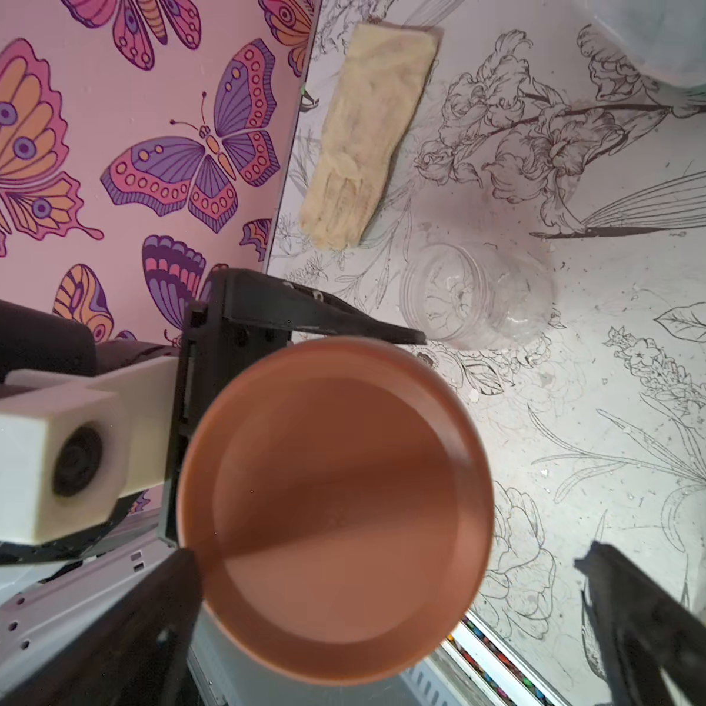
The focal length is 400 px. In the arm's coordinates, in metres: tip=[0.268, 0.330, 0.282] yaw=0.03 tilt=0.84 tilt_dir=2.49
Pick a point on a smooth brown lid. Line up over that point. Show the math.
Smooth brown lid: pixel (336, 513)
Going straight down, the gripper lands at: (399, 569)
Gap right in the picture ≈ -0.013 m
Gap up in the picture ≈ 0.012 m
Picture right, in the arm's axes = (cos(yaw), sin(yaw)) = (cos(0.03), sin(0.03)) = (1.000, 0.030)
Picture up, in the arm's axes = (-sin(yaw), cos(yaw)) = (-0.030, 1.000)
Move = gap right * picture right + gap up * picture up = -0.013 * (1.000, 0.030) + 0.012 * (-0.030, 1.000) = (-0.013, 0.012) m
Goal = tip + move = (0.268, 0.330) + (-0.013, 0.012) = (0.255, 0.342) m
Distance to move = sqrt((-0.013)^2 + 0.012^2) = 0.018 m
Lined up to begin with (within 0.02 m)? 0.018 < 0.02, so yes
